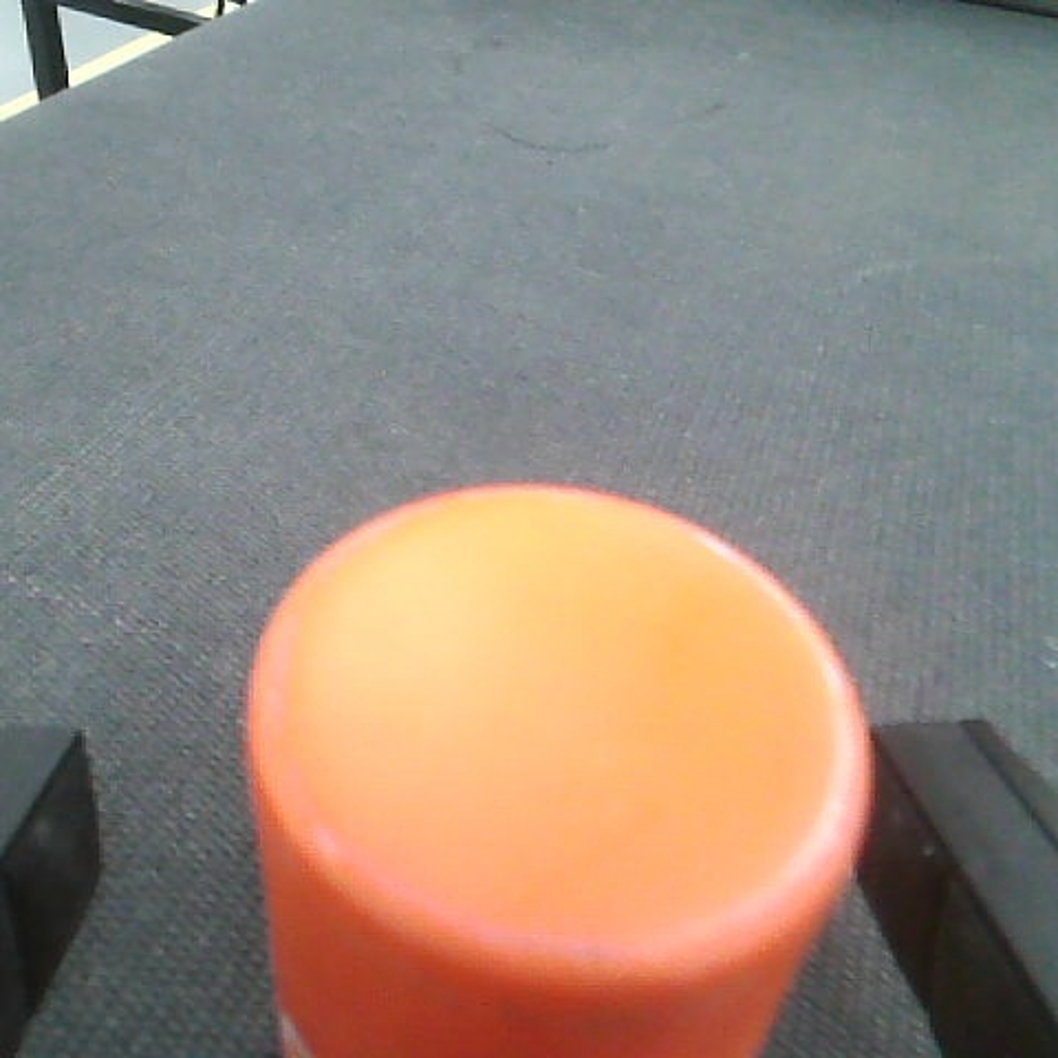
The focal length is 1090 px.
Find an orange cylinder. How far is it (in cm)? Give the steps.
Position in the image: (560, 765)
Opposite edges: (252, 771), (867, 771)
Apparent span = 867 - 252 = 615 px
Physical span: about 4.1 cm
Depth = focal length * physical span / apparent span = 1090 * 4.1 / 615 = 7.3 cm
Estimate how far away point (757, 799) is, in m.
0.071
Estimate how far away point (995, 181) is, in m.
0.321
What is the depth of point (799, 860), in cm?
6.7
